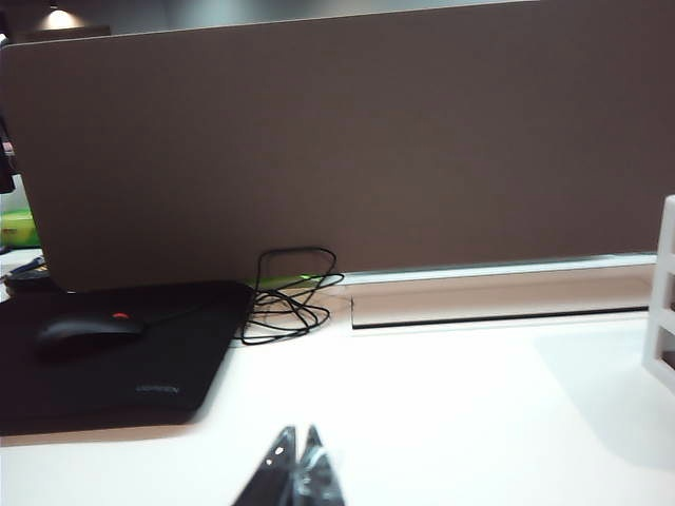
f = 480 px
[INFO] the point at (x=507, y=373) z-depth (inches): 17.6
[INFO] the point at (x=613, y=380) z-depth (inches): 16.7
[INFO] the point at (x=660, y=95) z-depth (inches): 22.4
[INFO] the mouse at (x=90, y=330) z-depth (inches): 19.5
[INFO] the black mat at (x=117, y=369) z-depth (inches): 18.0
